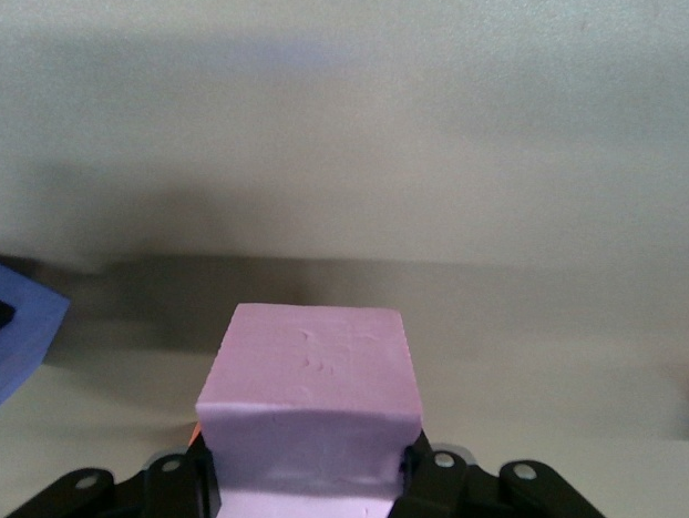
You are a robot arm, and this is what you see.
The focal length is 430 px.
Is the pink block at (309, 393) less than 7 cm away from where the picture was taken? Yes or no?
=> No
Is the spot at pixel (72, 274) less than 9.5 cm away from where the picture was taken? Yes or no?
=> No
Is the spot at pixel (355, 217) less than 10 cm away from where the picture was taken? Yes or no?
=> No
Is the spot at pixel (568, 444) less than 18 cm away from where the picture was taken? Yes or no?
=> No
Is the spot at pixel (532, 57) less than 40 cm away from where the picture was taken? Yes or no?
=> Yes
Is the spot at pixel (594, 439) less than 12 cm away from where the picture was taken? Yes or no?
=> No
